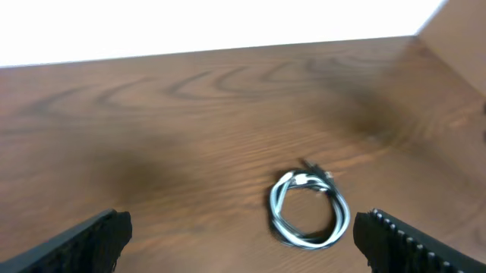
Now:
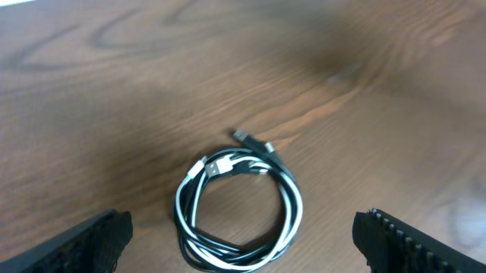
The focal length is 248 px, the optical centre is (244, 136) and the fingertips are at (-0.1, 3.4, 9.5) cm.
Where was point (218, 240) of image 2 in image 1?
[292, 226]
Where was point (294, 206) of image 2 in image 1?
[343, 216]
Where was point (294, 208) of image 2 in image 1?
[343, 217]
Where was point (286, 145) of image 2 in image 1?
[337, 177]
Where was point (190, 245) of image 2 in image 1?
[278, 224]
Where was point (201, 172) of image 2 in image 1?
[289, 180]
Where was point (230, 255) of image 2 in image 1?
[300, 237]
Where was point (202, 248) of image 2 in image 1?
[284, 228]
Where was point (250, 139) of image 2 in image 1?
[317, 166]
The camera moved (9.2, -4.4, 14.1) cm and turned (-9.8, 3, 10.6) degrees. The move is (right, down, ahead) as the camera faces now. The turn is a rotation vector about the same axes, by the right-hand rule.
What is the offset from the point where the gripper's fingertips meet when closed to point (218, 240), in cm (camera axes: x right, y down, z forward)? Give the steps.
Same point in image 1: (292, 226)
Lens distortion: small
Without the rotation = (292, 226) rotated by (9.8, -3, -10.6) degrees = (288, 171)
Disparity in x = 288 - 218 = 70 px
Pixels from centre = 288 - 244 = 44 px
Depth = (focal length * move right - pixels from centre * move ahead) / disparity = (248 * 9.2 - 44 * 14.1) / 70 = (2281.6 - 620.4) / 70 = 1661.2 / 70 = 23.7 cm
Right of the camera = (x - centre x) * depth / focal length = (218 - 244) * 23.7 / 248 = -2.5 cm
Down from the camera = (y - centre y) * depth / focal length = (240 - 136) * 23.7 / 248 = 9.9 cm
Offset = (right, down, depth) - fingertips = (-2.5, 9.9, 23.7) - (-0.1, 3.4, 9.5) = (-2.4, 6.5, 14.2) cm
Between the fingers? no
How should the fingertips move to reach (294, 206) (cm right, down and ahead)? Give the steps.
Same point in image 1: (343, 216)
Lens distortion: small
Without the rotation = (343, 216) rotated by (9.8, -3, -10.6) degrees = (334, 153)
Disparity in y = 153 - 206 = -53 px
Pixels from centre = 153 - 136 = 17 px
Depth = (focal length * move down - pixels from centre * move ahead) / disparity = (248 * (-4.4) - 17 * 14.1) / (-53) = (-1091.2 - 239.7) / (-53) = -1330.9 / (-53) = 25.1 cm
Right of the camera = (x - centre x) * depth / focal length = (294 - 244) * 25.1 / 248 = 5.1 cm
Down from the camera = (y - centre y) * depth / focal length = (206 - 136) * 25.1 / 248 = 7.1 cm
Offset = (right, down, depth) - fingertips = (5.1, 7.1, 25.1) - (-0.1, 3.4, 9.5) = (5.2, 3.7, 15.6) cm
Between the fingers? no
